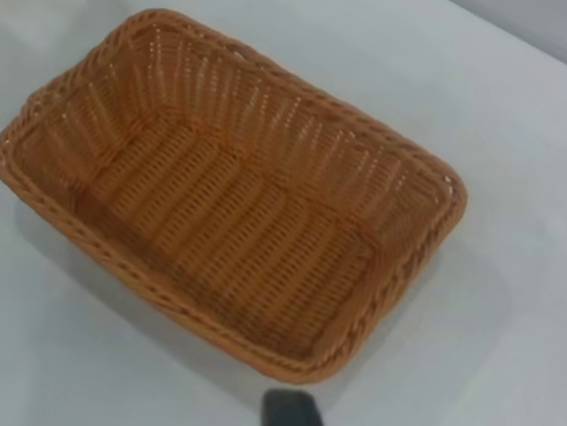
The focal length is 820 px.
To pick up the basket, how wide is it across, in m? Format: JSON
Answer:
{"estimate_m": 0.288}
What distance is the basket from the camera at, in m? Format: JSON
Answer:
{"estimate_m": 0.639}
